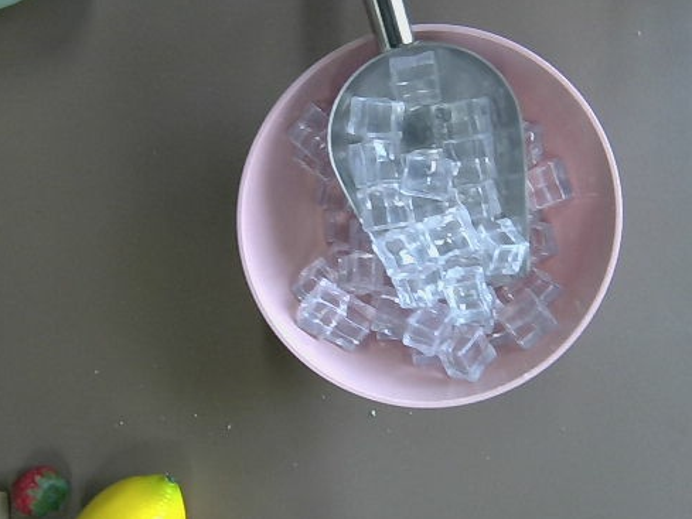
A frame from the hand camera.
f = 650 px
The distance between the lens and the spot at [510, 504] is four hundred forty-one millimetres.
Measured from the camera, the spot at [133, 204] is four hundred thirty-seven millimetres away.
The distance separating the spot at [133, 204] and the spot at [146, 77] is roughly eighty-four millimetres.
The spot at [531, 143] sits three hundred seventy-eight millimetres from the camera.
